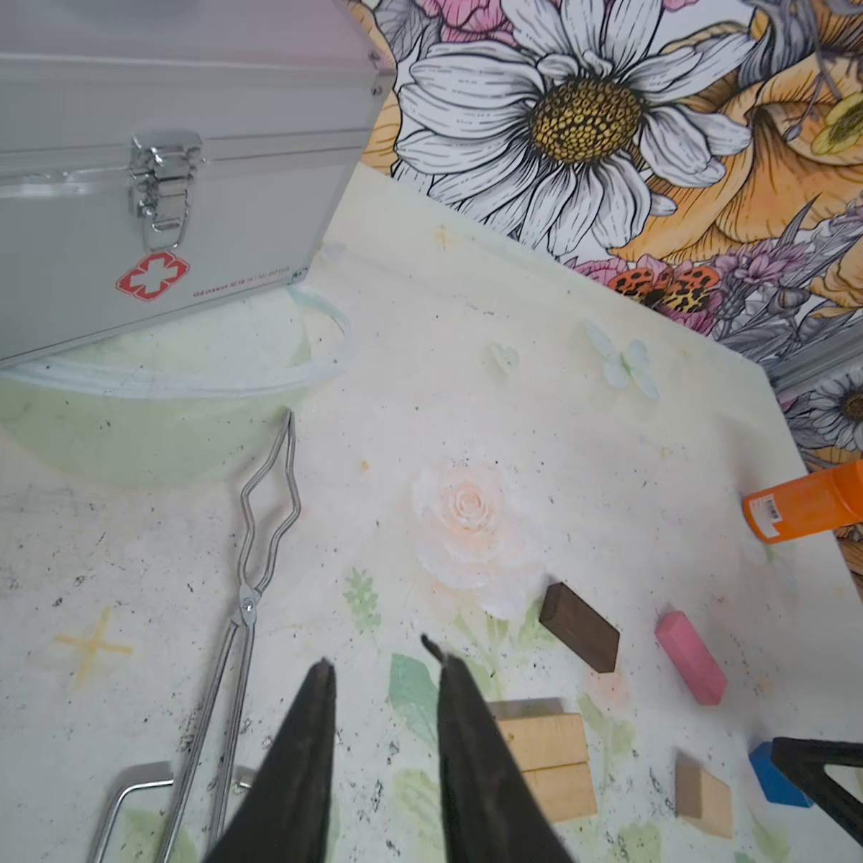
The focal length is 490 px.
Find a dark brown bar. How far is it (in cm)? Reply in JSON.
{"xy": [567, 615], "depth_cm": 34.4}
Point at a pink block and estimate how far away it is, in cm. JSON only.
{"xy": [677, 636], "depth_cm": 38.6}
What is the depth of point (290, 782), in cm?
6.6
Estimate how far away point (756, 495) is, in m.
0.532
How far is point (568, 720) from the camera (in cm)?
30.8
